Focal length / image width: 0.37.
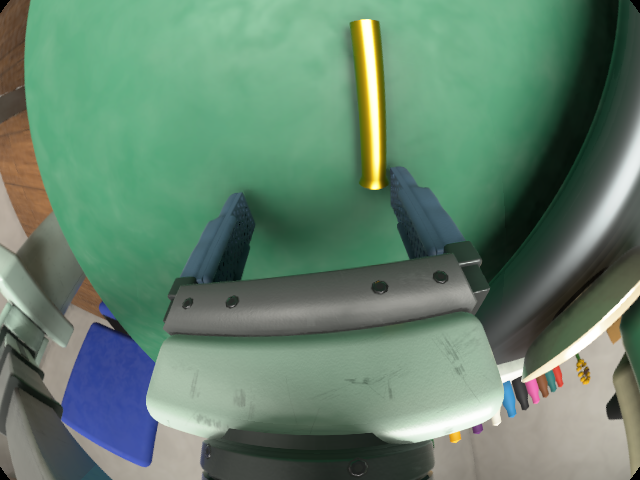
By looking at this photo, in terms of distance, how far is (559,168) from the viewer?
137 millimetres

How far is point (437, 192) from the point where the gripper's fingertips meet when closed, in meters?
0.093

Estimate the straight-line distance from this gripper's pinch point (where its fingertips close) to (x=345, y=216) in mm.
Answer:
37

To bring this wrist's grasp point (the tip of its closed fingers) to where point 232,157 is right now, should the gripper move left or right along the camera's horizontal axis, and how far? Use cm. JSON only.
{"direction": "left", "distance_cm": 5.8}

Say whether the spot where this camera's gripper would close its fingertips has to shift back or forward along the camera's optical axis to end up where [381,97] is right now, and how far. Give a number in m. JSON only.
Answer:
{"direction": "back", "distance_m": 0.043}

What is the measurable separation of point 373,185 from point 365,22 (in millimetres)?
96

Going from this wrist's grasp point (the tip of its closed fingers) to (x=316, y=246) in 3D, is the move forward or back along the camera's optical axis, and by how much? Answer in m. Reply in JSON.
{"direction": "forward", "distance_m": 0.048}

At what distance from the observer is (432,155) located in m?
0.144

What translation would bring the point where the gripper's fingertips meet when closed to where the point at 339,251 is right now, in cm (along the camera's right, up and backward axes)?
(1.8, -3.8, -5.2)

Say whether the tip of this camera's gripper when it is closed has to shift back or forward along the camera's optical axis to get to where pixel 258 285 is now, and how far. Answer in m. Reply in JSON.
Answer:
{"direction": "back", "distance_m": 0.081}

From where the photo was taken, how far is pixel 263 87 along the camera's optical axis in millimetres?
117

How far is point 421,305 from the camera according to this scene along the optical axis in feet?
0.179

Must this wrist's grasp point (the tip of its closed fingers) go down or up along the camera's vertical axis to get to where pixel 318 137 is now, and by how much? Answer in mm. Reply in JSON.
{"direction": "up", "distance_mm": 36}

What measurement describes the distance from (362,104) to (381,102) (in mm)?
10

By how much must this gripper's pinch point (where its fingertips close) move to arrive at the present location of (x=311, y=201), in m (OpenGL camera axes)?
(-0.005, 0.000, -0.019)

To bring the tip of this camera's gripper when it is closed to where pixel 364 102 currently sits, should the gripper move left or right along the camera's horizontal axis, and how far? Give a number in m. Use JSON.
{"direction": "right", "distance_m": 0.025}

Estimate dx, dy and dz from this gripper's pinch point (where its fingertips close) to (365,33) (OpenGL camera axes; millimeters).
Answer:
(24, 75, 66)

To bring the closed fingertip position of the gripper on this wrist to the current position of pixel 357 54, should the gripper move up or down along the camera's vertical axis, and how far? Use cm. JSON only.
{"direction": "up", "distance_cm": 6.8}

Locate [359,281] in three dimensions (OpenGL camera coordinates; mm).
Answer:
(11, -12, -64)
